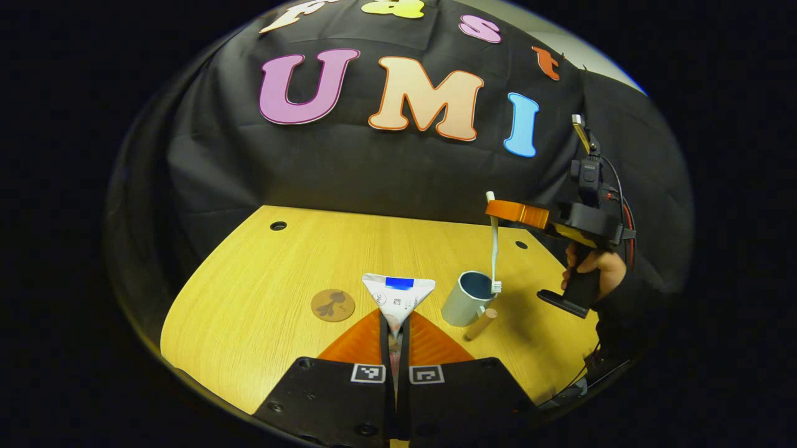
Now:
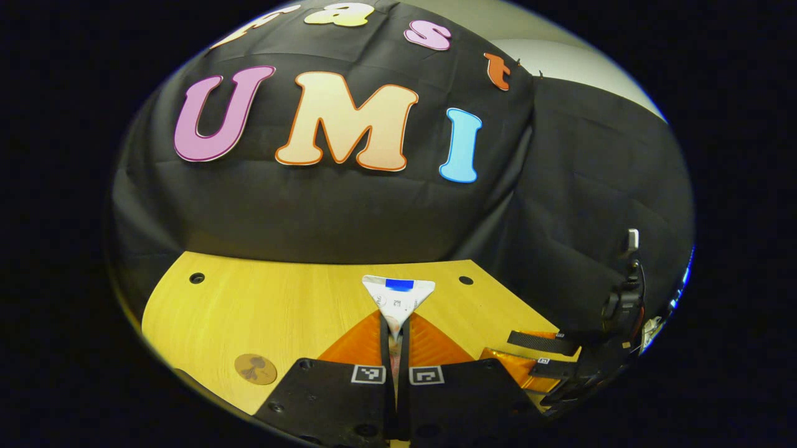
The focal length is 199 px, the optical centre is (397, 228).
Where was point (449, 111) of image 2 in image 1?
[510, 95]
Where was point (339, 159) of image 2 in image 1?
[421, 127]
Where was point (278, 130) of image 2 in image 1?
[365, 102]
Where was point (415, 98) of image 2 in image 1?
[481, 83]
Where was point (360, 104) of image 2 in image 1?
[436, 85]
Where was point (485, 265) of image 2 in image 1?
[539, 233]
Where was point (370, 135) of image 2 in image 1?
[447, 110]
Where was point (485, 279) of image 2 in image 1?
[537, 246]
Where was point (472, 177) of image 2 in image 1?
[532, 152]
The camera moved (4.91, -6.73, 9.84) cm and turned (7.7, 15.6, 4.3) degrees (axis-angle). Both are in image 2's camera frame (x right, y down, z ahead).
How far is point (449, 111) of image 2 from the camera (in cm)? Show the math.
Same point in image 1: (510, 95)
Lens distortion: too large to triangulate
Depth by eye ≈ 50.6 cm
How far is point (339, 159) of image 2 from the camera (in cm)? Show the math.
Same point in image 1: (421, 127)
Lens distortion: too large to triangulate
Depth by eye ≈ 46.7 cm
